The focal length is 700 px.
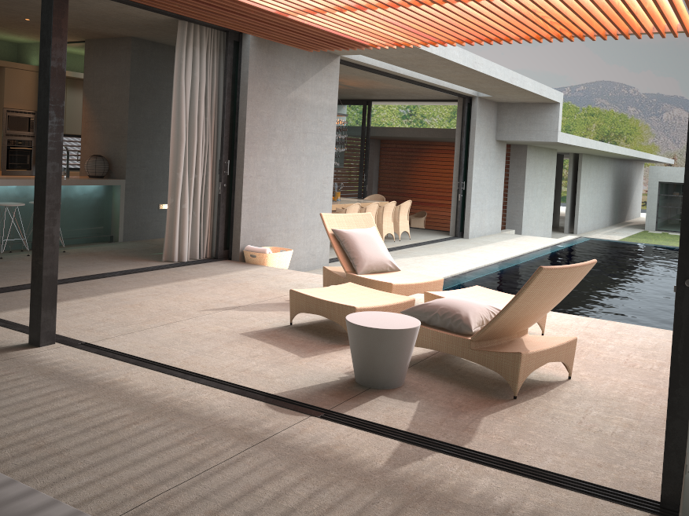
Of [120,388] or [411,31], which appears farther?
[411,31]

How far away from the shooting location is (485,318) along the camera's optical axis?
4.76m

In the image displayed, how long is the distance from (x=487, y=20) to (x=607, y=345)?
3.18m

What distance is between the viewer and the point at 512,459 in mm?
3467

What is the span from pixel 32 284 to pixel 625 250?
13794 millimetres

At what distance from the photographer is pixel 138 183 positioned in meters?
10.1

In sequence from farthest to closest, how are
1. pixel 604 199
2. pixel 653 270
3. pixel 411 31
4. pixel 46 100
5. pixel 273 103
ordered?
pixel 604 199 → pixel 653 270 → pixel 273 103 → pixel 411 31 → pixel 46 100

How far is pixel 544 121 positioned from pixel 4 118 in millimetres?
11606

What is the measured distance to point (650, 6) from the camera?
583 cm

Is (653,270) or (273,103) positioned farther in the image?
(653,270)

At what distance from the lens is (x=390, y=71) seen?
11916 millimetres

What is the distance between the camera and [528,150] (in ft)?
63.5

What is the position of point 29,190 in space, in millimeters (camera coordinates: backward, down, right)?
(-8795, -863, -4027)

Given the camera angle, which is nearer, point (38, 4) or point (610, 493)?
point (610, 493)

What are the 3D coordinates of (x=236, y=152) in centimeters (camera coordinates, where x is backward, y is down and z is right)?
(-884, -135, -139)

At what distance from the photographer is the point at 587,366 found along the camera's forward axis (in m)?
5.12

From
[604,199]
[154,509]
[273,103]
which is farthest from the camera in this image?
[604,199]

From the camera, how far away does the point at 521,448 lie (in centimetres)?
359

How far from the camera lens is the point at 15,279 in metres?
6.93

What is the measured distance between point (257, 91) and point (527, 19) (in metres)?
3.80

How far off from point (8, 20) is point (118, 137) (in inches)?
82.5

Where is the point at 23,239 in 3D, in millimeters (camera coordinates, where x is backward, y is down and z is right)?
(-8839, -242, -4088)

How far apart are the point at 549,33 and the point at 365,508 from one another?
218 inches
